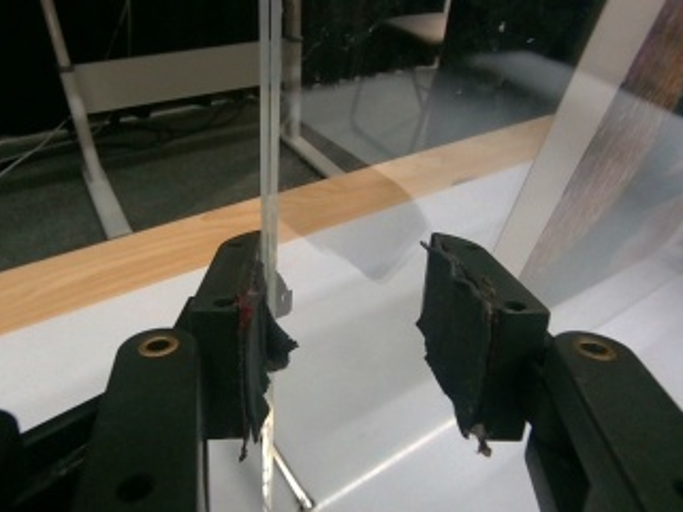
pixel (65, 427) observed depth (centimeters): 5.9
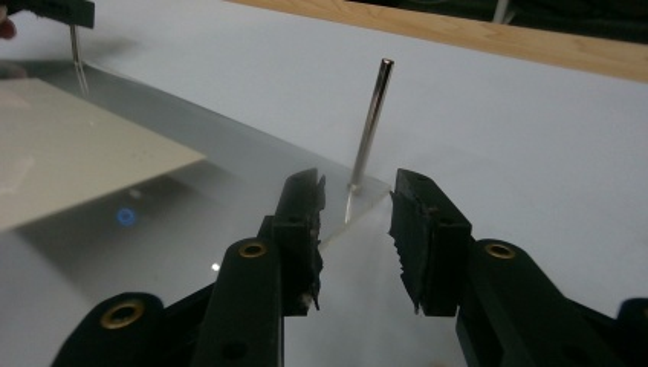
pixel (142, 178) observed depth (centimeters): 21.3
